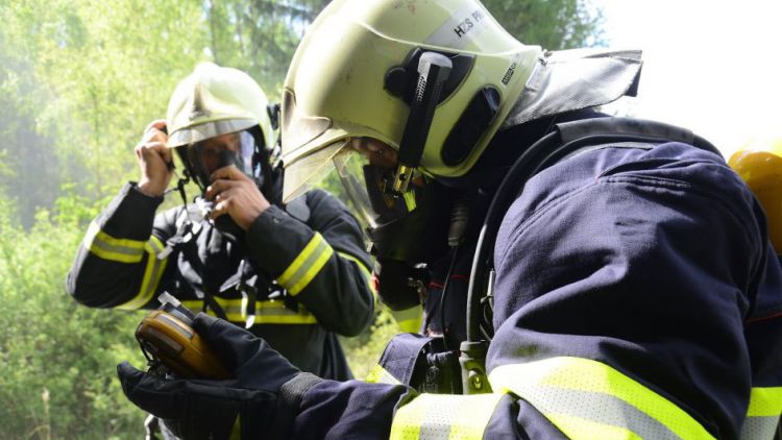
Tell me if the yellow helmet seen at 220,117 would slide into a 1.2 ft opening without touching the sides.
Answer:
yes
